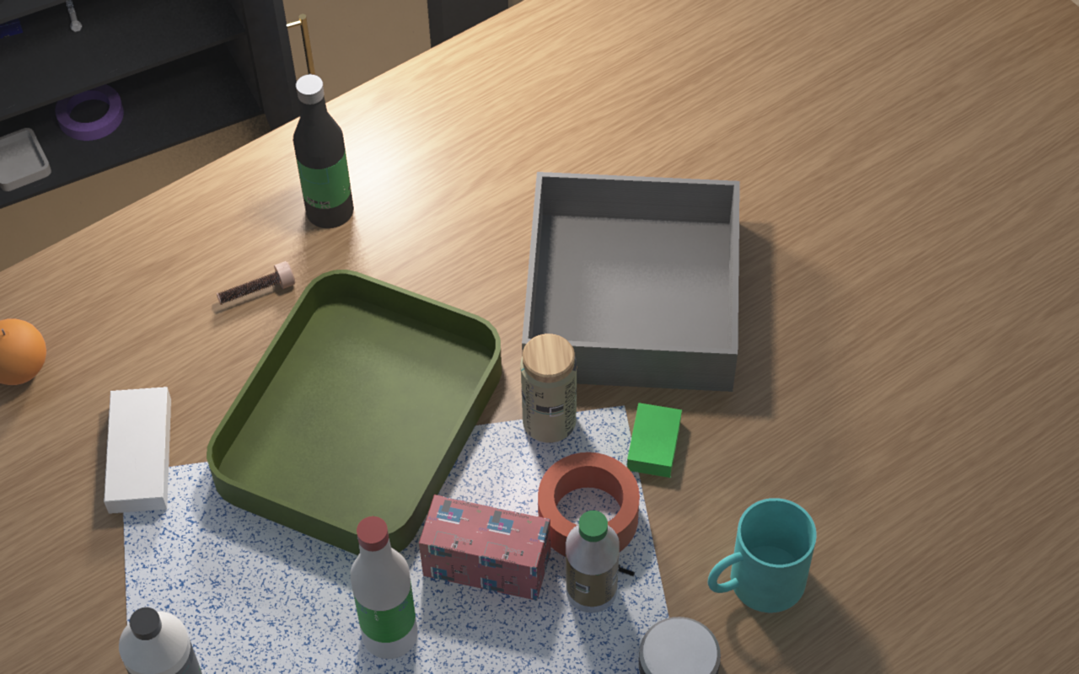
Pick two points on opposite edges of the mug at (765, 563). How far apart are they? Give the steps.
True size ≈ 12.4 cm
Endpoints: (745, 604), (796, 504)
Size in pixels = √((796 - 745)² + (604 - 504)²) = 112 px
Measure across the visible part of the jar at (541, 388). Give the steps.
True size ≈ 6.0 cm
Endpoints: (521, 388), (576, 388)
Size in pixels = 576 - 521 = 55 px
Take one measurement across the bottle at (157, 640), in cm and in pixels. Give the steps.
True size ≈ 6.9 cm
Endpoints: (120, 640), (190, 640)
Size in pixels = 190 - 120 = 70 px
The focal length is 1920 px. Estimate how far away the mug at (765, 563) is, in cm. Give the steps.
Distance from the camera = focal length · true size / size in pixels = 1920 · 12.4 / 112 = 212.6 cm
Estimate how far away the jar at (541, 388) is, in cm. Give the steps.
Distance from the camera = focal length · true size / size in pixels = 1920 · 6.0 / 55 = 209.5 cm
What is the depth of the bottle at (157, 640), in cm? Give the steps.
Distance from the camera = focal length · true size / size in pixels = 1920 · 6.9 / 70 = 189.3 cm
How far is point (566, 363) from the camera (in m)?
2.084
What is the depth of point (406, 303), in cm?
226.5
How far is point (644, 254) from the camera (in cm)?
233.9
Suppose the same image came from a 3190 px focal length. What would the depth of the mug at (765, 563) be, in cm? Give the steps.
Distance from the camera = focal length · true size / size in pixels = 3190 · 12.4 / 112 = 353.2 cm
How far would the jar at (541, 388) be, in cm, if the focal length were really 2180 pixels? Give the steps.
Distance from the camera = focal length · true size / size in pixels = 2180 · 6.0 / 55 = 237.8 cm
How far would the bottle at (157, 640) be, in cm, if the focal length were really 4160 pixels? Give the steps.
Distance from the camera = focal length · true size / size in pixels = 4160 · 6.9 / 70 = 410.1 cm
